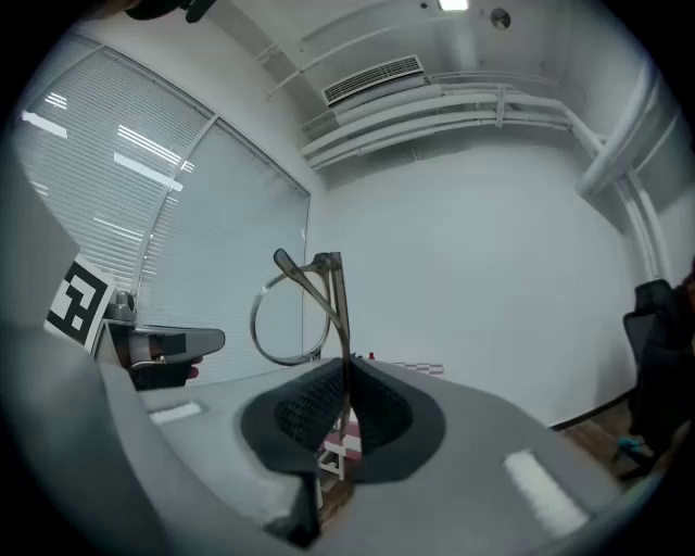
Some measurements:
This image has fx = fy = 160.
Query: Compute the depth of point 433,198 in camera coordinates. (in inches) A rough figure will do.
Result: 49 in.
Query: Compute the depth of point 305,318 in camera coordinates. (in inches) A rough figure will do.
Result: 51 in.
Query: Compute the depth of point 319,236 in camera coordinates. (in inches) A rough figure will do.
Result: 64 in.
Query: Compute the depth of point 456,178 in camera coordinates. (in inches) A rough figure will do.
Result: 46 in.
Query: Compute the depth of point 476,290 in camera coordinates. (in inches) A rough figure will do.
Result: 39 in.
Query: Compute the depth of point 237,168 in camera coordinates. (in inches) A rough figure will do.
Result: 35 in.
